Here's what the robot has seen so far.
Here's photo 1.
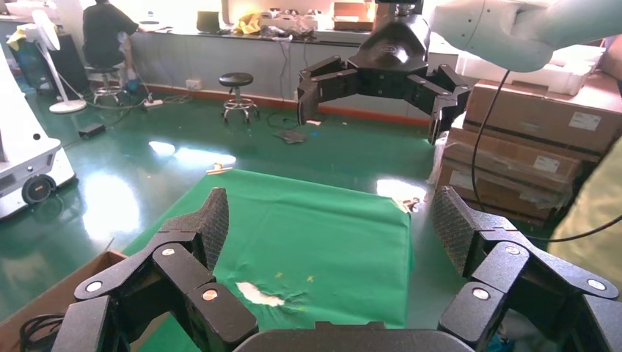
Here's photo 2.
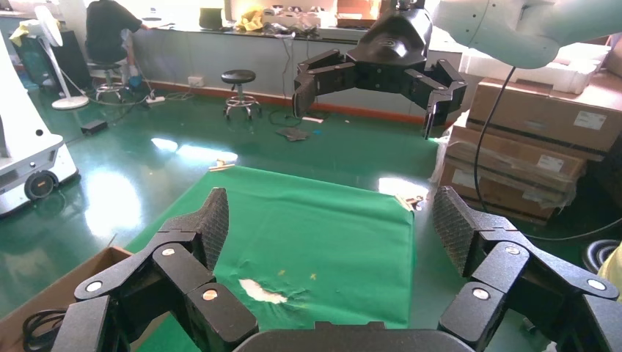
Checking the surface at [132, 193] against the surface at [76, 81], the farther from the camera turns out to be the surface at [76, 81].
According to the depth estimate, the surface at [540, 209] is 1.84 m from the camera.
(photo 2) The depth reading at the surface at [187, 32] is 3.51 m.
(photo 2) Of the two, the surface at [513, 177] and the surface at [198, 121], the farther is the surface at [198, 121].
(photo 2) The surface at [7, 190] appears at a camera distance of 1.88 m.
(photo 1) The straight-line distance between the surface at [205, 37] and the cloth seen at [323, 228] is 3.34 m.
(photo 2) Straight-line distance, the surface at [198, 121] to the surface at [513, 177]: 2.75 m.
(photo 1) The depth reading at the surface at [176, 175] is 2.43 m.
